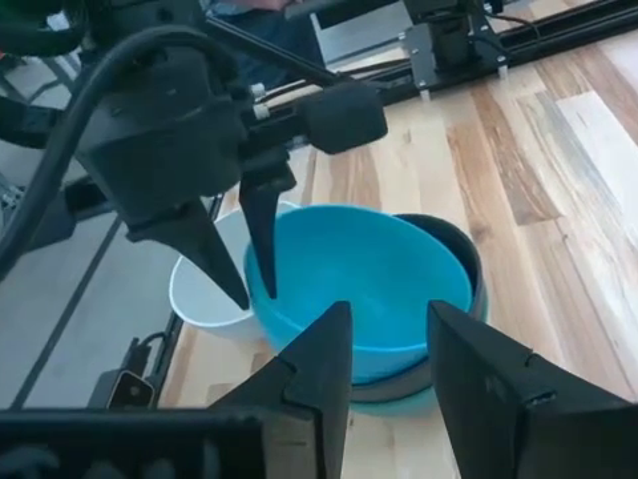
Quick one: the bright cyan bowl near x=359, y=293 or pixel x=215, y=309, which is farther out from the camera?
pixel x=215, y=309
How far into the scene is pixel x=505, y=327, counting from the camera? (in cm) Leave out the unit.
33.5
What distance is pixel x=336, y=108 from the camera at? (in cm) Leave out the unit.
20.2
